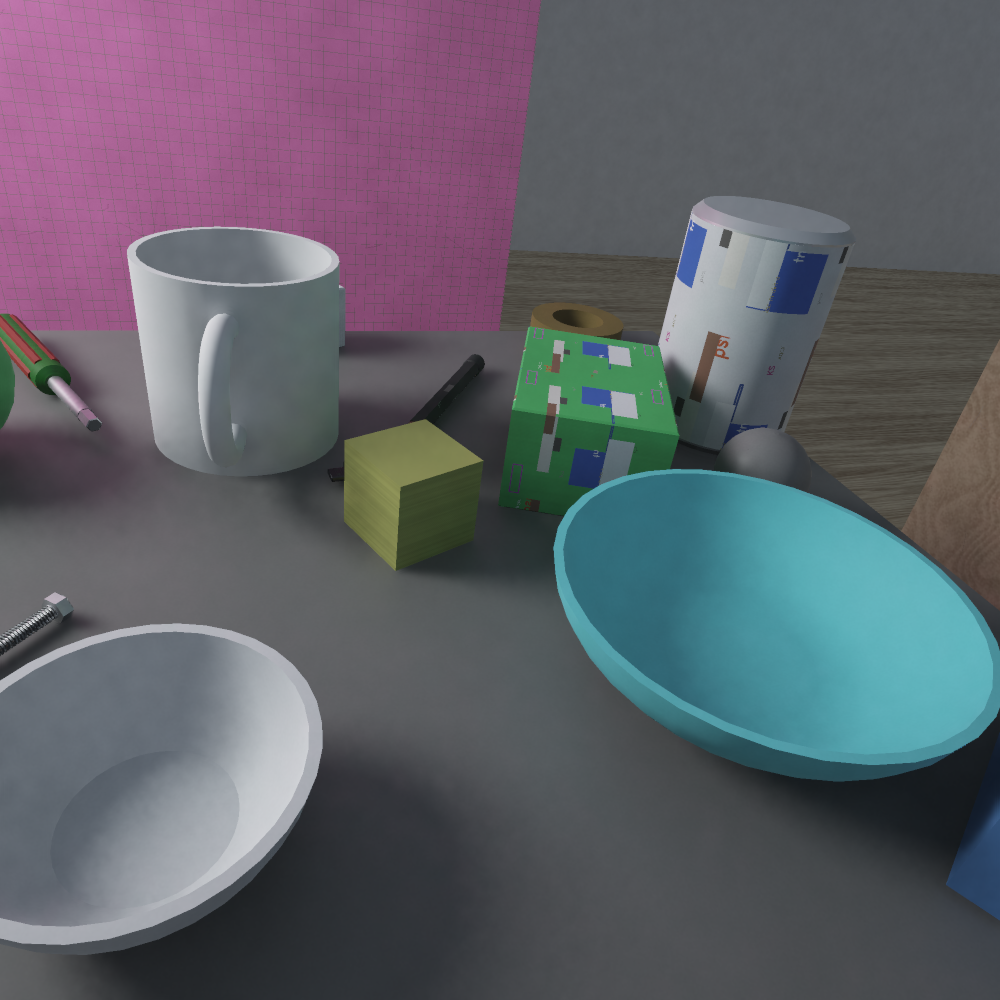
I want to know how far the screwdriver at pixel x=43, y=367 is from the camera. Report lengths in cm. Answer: 33.2 cm
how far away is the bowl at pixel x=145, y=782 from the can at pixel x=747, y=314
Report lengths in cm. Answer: 29.0 cm
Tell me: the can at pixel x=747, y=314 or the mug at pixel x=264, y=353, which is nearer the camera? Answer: The mug
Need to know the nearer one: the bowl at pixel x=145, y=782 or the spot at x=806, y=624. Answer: The bowl at pixel x=145, y=782
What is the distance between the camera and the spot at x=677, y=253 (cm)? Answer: 376.4 cm
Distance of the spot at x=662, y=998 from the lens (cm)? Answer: 15.9 cm
